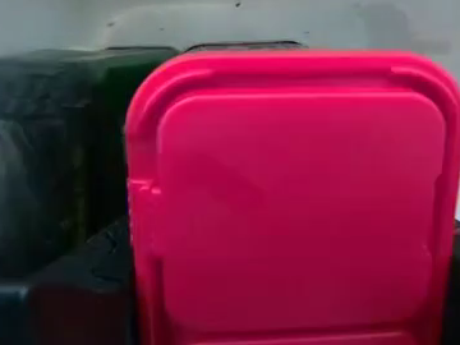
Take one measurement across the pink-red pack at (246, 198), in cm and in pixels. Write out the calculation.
Real size ~ 4.9 cm
Opposite edges: (130, 198), (455, 198)
Apparent size = 455 - 130 = 325 px
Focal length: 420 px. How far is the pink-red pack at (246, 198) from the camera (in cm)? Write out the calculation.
Depth = focal length * real size / apparent size = 420 * 4.9 / 325 = 6.3 cm
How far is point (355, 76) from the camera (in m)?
0.06
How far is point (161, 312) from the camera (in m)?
0.07
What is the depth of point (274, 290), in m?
0.06
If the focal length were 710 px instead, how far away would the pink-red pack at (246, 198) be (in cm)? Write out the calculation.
Depth = focal length * real size / apparent size = 710 * 4.9 / 325 = 10.7 cm
